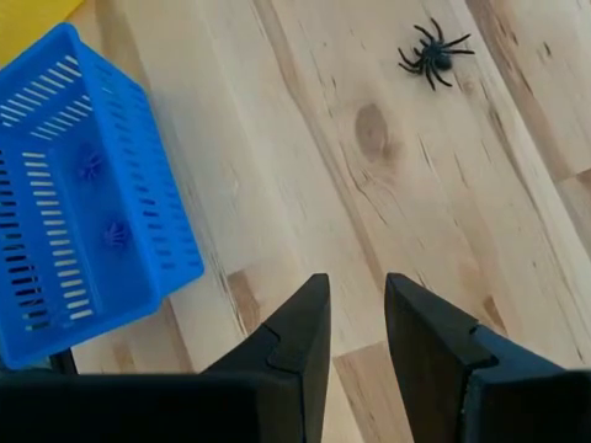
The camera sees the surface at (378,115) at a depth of 8.0 inches.
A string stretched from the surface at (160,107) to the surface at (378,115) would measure 5.5 inches.
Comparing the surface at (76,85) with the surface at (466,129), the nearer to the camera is the surface at (466,129).
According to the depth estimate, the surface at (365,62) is 8.1 inches from the camera.
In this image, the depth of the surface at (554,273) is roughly 6.8 inches.
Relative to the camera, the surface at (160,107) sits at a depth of 10.2 inches.
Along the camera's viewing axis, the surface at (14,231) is 9.9 inches out.
